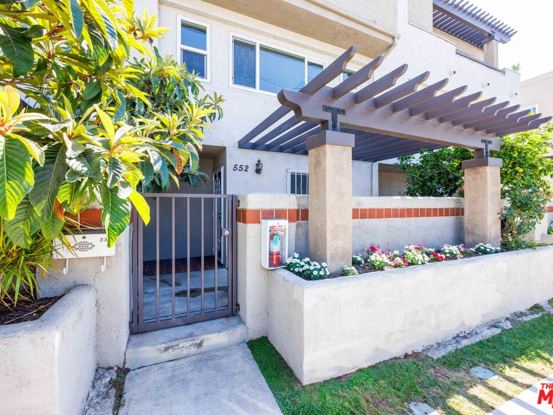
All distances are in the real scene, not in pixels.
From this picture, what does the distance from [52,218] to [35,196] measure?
650 millimetres

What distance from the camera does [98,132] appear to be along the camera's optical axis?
6.67ft

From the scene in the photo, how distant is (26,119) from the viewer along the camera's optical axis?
1349mm

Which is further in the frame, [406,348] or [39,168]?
[406,348]

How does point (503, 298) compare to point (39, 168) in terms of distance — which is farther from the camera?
point (503, 298)

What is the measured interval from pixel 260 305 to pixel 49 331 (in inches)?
99.1

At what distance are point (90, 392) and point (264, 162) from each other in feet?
18.2

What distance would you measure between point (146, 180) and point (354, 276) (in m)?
2.78

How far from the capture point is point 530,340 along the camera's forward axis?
4.00 meters

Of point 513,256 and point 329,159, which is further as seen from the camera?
point 513,256

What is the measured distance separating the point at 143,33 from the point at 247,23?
485cm

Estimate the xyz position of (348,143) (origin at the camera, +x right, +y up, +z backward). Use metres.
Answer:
(1.06, 0.96, -3.71)

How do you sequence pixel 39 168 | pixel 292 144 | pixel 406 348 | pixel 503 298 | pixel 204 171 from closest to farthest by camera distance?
pixel 39 168, pixel 406 348, pixel 503 298, pixel 292 144, pixel 204 171

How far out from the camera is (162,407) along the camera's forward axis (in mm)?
2582

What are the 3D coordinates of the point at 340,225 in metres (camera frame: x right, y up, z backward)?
(0.94, -0.27, -3.70)

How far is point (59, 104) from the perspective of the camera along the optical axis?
2.31m

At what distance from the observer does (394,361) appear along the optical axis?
340 cm

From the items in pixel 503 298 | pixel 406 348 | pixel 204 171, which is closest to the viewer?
pixel 406 348

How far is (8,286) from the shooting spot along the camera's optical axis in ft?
6.95

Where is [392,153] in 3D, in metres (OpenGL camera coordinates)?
(3.47, 1.62, -7.52)

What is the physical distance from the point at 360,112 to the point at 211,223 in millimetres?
5864

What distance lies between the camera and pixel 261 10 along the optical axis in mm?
6252

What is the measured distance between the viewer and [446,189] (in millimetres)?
7070
